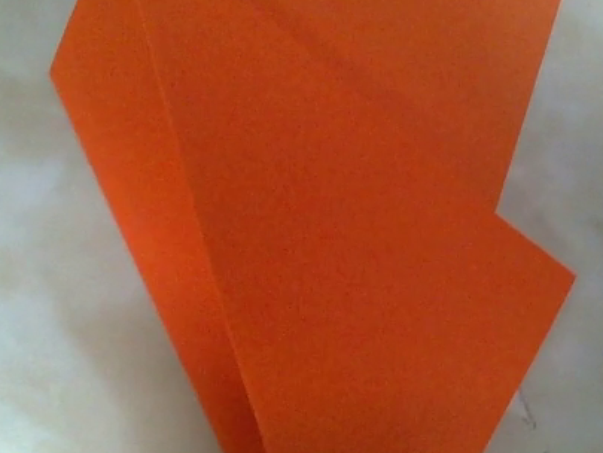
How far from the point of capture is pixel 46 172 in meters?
0.12

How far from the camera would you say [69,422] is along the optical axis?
11.3 cm

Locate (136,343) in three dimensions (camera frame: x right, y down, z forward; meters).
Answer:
(-0.033, 0.023, 0.117)

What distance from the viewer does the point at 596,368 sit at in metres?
0.12

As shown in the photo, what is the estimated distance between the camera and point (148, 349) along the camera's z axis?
4.60 inches

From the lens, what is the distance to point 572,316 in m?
0.13

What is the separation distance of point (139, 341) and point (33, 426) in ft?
0.08

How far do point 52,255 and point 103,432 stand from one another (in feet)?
0.12

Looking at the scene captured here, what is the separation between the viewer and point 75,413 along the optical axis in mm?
114

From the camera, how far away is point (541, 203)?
12.9 cm

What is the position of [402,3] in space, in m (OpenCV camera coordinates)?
(0.021, -0.046, 0.124)

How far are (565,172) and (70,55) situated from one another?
0.11 m

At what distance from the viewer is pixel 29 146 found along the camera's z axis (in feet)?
0.40

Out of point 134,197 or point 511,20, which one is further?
point 511,20

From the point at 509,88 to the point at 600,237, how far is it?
0.130 feet
